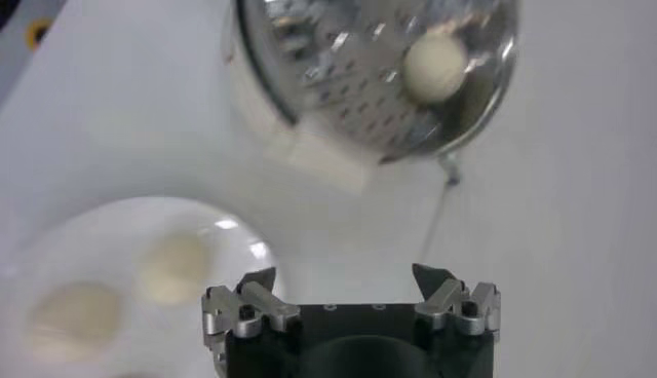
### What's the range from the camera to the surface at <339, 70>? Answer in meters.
Close to 0.358 meters.

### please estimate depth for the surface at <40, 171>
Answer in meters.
Maybe 0.364 meters.

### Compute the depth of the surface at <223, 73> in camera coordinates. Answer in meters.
Close to 0.446 meters.

